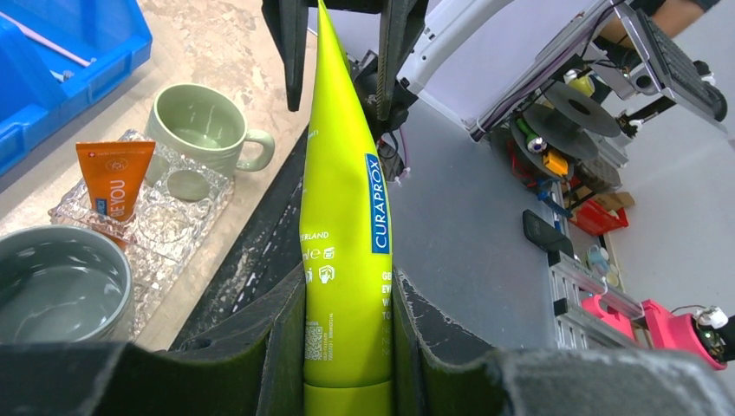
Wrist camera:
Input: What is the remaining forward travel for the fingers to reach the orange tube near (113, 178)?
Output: 0.118 metres
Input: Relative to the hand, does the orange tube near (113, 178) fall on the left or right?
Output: Left
